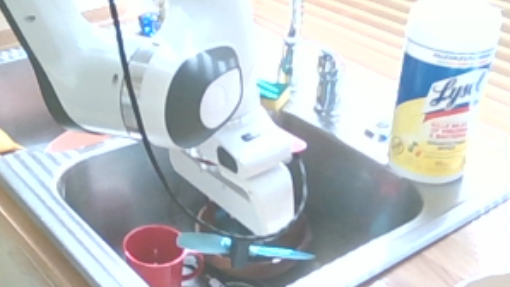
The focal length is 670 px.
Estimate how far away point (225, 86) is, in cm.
60.0
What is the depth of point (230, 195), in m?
0.740
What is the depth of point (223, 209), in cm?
80.0
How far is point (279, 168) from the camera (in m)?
0.688
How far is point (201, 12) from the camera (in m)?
0.599
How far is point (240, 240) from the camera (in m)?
0.795
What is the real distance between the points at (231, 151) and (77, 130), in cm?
15.2
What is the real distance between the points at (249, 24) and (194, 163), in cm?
19.5
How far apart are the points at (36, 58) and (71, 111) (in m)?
0.056
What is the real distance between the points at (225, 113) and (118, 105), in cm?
9.6
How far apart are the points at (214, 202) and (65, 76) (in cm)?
25.7
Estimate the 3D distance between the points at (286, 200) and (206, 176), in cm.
11.9
